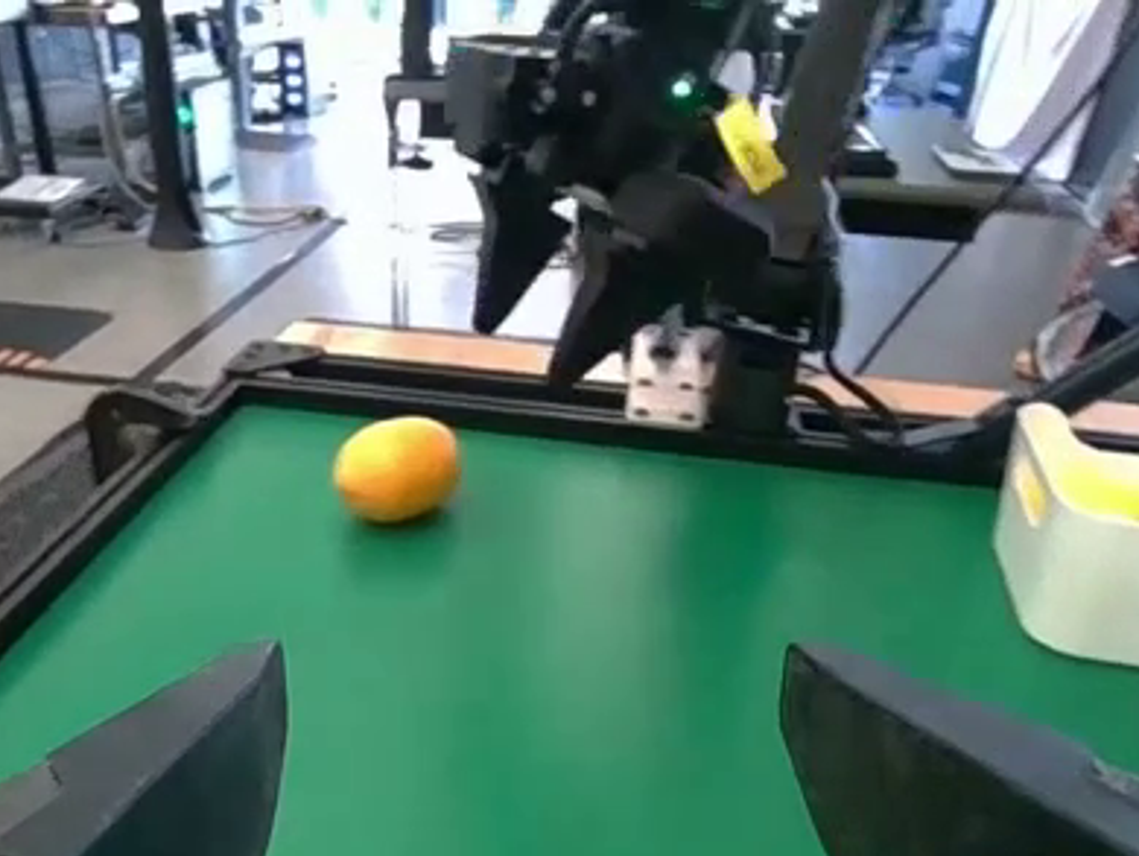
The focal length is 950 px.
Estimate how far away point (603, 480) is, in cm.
61.2
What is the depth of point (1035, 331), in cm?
315.3
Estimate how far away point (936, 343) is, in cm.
307.6
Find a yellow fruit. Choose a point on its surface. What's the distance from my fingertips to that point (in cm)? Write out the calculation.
Where the fingertips would meet: pixel (539, 702), depth ≈ 11.0 cm
Yellow fruit: pixel (395, 465), depth ≈ 54.0 cm
Ahead = object depth - fingertip depth = 54.0 - 11.0 = 43.0 cm
Right of the fingertips ≈ -4.2 cm
Down from the fingertips ≈ -5.9 cm
Total distance = sqrt(ahead^2 + right^2 + down^2) = sqrt(43.0^2 + (-4.2)^2 + (-5.9)^2) = 43.6 cm
